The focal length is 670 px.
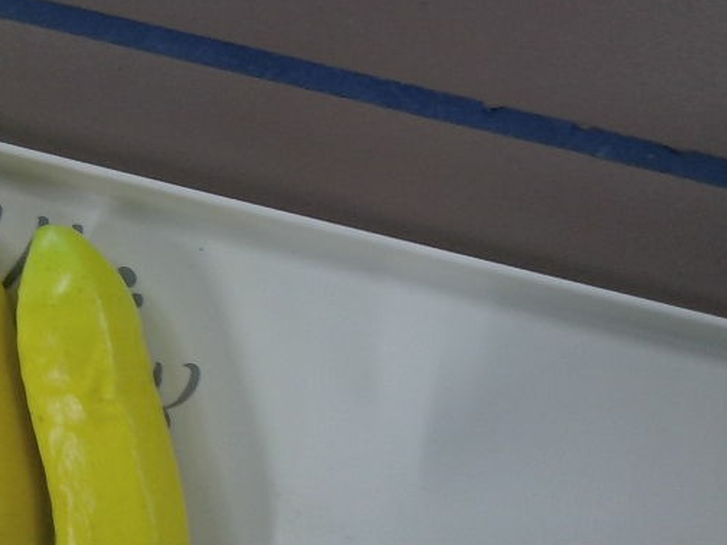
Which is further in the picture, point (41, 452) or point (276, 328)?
point (276, 328)

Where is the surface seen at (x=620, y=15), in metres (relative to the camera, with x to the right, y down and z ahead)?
(0.088, -0.089, 0.234)

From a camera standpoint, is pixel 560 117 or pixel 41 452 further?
pixel 560 117

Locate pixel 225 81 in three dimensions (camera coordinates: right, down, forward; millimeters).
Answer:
(-48, -66, 228)

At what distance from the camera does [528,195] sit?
0.751 feet

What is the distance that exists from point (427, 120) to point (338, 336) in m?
0.080

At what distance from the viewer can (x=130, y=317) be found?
0.199m

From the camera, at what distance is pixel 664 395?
0.224 metres

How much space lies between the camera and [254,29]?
9.03 inches

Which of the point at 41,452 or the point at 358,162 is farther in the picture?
the point at 358,162

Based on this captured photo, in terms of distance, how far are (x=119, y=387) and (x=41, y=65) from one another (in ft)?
0.391

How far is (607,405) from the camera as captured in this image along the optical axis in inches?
8.78

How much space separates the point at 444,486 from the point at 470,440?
17 millimetres

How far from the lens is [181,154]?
226 millimetres

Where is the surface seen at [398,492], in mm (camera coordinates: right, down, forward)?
(11, 71, 220)

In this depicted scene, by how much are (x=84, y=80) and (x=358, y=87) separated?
0.095 metres

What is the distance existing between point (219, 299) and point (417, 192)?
0.075 meters

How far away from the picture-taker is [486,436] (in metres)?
0.221

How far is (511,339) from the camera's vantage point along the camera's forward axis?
22.3cm

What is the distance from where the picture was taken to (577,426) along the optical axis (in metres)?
0.222

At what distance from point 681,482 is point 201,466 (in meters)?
0.155
